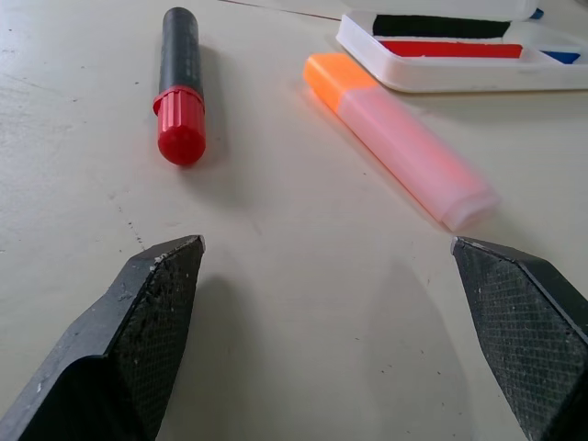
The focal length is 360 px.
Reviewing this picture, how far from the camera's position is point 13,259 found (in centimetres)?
9.6

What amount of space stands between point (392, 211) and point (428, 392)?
0.065 meters

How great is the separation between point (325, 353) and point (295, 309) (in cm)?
1.5

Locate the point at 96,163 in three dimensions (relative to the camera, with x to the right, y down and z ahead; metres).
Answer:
(-0.069, -0.021, 0.125)

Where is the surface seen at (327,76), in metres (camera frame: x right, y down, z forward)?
(0.016, -0.070, 0.172)

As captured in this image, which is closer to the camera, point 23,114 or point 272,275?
point 272,275

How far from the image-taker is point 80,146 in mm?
130

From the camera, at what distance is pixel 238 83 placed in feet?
0.594

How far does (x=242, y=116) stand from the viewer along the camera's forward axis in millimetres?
161

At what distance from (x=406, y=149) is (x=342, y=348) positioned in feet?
0.276

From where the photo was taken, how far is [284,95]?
18.1 centimetres

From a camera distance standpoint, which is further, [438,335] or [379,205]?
[379,205]

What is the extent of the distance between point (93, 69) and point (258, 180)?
0.102 meters

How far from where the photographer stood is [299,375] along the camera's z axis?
0.090 m

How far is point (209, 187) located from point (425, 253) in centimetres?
7.8

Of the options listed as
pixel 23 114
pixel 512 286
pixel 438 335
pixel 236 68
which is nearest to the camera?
pixel 512 286

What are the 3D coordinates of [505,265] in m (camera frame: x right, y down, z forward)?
(0.046, 0.009, 0.077)

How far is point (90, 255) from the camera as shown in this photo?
101 millimetres

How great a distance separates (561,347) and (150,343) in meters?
0.072

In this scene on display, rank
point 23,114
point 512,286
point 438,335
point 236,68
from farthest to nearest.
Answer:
point 236,68
point 23,114
point 438,335
point 512,286

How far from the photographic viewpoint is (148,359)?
66mm

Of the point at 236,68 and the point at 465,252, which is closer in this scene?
the point at 465,252

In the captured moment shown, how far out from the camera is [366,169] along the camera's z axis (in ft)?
0.499
